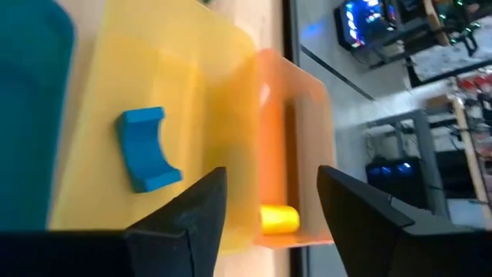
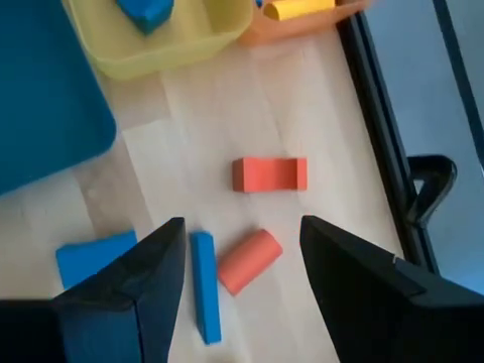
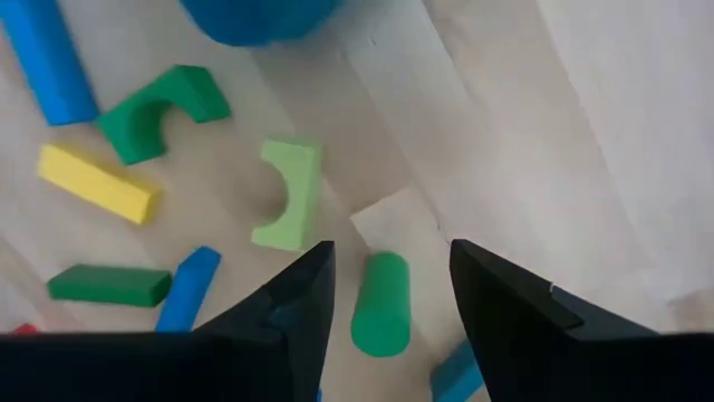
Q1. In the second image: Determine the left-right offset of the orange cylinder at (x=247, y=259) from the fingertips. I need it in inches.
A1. right by 0.9

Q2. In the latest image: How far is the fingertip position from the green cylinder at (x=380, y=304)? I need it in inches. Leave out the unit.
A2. 3.1

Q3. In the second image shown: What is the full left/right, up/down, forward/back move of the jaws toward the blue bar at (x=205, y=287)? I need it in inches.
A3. left by 0.6; down by 4.8; forward by 5.0

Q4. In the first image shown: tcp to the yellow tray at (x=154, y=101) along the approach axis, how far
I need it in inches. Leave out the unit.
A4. 5.0

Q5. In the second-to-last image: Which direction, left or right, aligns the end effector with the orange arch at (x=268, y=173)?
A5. right

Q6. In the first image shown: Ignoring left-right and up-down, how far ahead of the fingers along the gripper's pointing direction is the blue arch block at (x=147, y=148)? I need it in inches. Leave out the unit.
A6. 3.4

